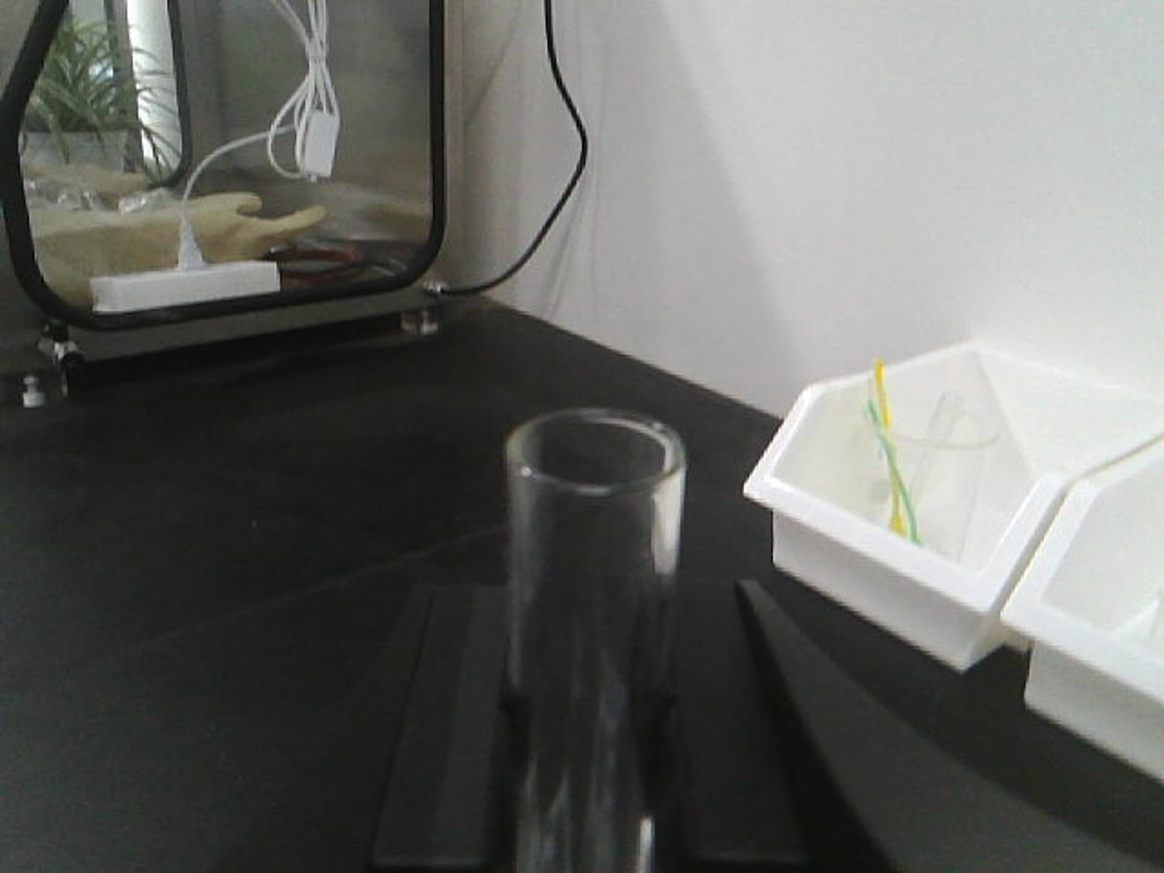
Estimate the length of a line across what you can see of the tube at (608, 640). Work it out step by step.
True size ~ 1.7 cm
Opposite edges: (508, 639), (666, 641)
Apparent size = sqrt((666 - 508)**2 + (641 - 639)**2) = 158 px
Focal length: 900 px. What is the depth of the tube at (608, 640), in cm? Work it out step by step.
Distance from the camera = focal length * true size / apparent size = 900 * 1.7 / 158 = 9.7 cm
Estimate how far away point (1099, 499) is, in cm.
44.4
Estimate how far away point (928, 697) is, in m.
0.48
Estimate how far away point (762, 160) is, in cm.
80.2
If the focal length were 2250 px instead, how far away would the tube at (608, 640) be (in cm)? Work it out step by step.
Distance from the camera = focal length * true size / apparent size = 2250 * 1.7 / 158 = 24.2 cm
